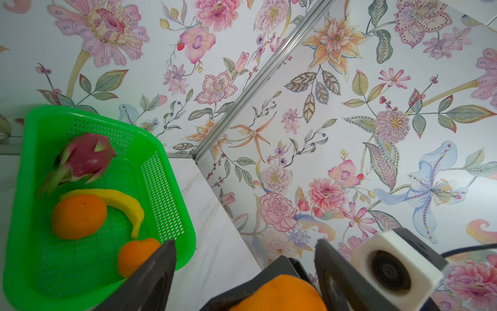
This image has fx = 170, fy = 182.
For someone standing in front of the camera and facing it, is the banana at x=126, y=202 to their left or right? right
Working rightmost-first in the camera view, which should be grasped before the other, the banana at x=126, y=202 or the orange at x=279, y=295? the orange
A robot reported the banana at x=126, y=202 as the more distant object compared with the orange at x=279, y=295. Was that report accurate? yes
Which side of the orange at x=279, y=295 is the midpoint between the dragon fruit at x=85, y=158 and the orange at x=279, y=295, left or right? left
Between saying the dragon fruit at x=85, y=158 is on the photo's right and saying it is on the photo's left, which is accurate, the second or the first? the second
